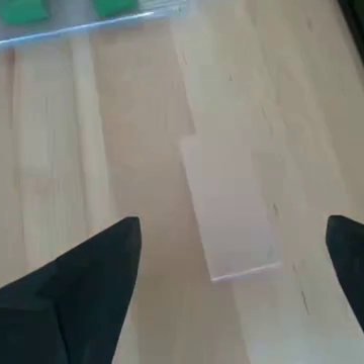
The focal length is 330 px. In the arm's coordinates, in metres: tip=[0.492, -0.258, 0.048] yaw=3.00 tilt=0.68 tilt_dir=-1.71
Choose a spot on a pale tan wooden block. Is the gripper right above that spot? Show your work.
Pale tan wooden block: pixel (228, 217)
Going straight down, the gripper lands at: (222, 246)
Gap right in the picture ~ 0.002 m
Gap up in the picture ~ 0.013 m
Picture right, in the arm's axes = (cos(yaw), sin(yaw)) = (cos(3.00), sin(3.00)) = (-0.990, 0.141)
Picture up, in the arm's axes = (-sin(yaw), cos(yaw)) = (-0.141, -0.990)
Move = gap right * picture right + gap up * picture up = 0.002 * (-0.990, 0.141) + 0.013 * (-0.141, -0.990) = (-0.004, -0.013) m
Target = tip + move = (0.492, -0.258) + (-0.004, -0.013) = (0.488, -0.271) m
Length of the move = sqrt((-0.004)**2 + (-0.013)**2) = 0.014 m
Lined up (within 0.02 m)? 0.014 < 0.02, so yes
